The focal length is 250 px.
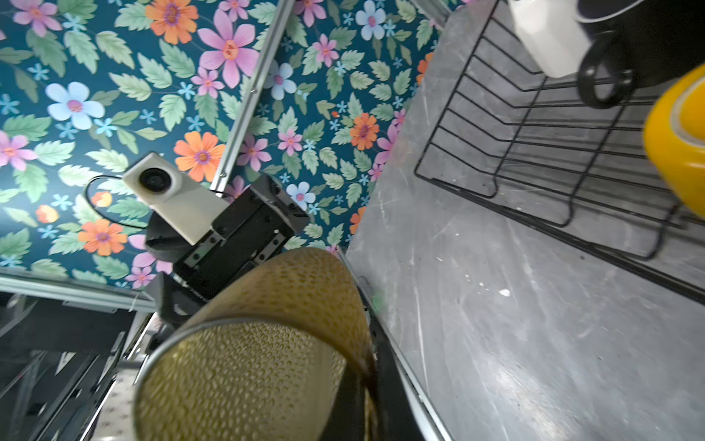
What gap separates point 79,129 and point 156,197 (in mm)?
581

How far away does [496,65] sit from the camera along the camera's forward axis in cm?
47.8

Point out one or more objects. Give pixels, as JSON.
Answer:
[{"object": "olive-brown tumbler", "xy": [259, 355]}]

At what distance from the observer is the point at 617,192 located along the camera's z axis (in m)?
0.263

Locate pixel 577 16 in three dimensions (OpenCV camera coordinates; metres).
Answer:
(0.193, -0.172, 0.229)

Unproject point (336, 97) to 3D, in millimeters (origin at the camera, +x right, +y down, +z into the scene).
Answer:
(-95, -315, 717)

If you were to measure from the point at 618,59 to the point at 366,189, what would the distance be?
2.141ft

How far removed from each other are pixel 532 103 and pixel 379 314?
453 mm

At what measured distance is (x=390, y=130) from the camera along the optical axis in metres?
0.803

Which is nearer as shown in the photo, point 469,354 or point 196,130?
point 469,354

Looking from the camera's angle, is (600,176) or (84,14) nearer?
(600,176)

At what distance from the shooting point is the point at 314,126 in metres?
0.718

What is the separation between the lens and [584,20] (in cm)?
22.3

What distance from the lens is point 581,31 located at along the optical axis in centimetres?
27.5

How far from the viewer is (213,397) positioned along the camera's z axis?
0.292 ft

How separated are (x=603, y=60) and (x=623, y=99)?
5.7 centimetres

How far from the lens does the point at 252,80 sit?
0.606 metres
